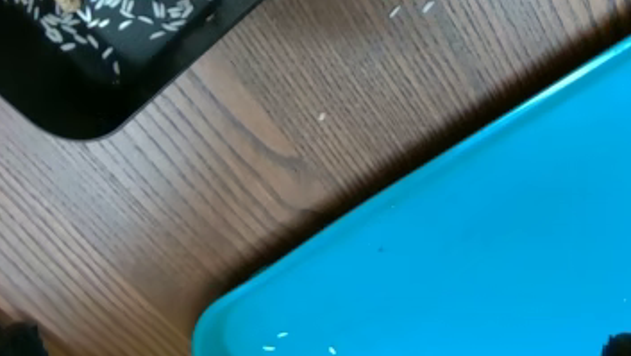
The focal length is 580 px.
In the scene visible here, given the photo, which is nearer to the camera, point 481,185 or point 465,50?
point 465,50

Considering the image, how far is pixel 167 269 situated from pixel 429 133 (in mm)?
155

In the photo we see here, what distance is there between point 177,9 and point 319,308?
0.170 metres

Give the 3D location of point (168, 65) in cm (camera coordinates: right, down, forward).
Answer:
(-6.0, -4.7, 23.8)

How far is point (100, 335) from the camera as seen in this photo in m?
0.336

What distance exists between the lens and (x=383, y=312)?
315 millimetres

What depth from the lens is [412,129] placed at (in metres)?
0.265

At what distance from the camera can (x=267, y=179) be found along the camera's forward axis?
28.2 centimetres

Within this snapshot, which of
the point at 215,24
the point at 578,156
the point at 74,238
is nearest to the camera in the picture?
the point at 215,24

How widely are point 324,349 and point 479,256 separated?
102mm

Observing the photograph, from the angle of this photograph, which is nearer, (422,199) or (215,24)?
(215,24)

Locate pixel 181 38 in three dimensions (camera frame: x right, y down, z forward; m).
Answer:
(-0.057, -0.059, 0.244)

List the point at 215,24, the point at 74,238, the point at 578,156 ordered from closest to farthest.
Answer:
the point at 215,24 < the point at 578,156 < the point at 74,238

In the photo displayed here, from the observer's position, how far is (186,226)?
29.7cm

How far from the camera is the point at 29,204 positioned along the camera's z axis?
0.294 m

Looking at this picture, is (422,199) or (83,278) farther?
(83,278)

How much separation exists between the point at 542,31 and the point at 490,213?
0.090 metres

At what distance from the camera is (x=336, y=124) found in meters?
0.265

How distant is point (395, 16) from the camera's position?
0.785ft

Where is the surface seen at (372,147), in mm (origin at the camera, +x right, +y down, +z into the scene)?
(27, -14, 270)

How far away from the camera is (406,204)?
28.1 centimetres

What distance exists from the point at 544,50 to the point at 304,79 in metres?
0.104

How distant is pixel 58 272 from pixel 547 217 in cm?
25.5
